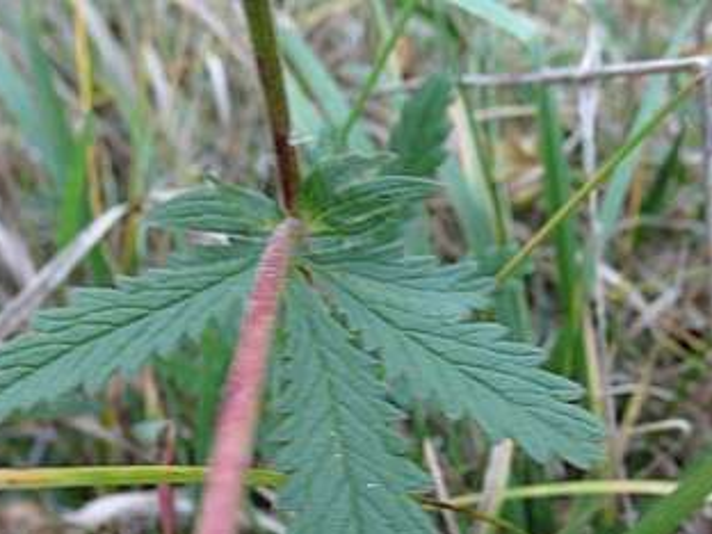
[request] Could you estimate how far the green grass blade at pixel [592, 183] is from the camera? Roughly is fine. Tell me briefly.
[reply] 24 centimetres from the camera.
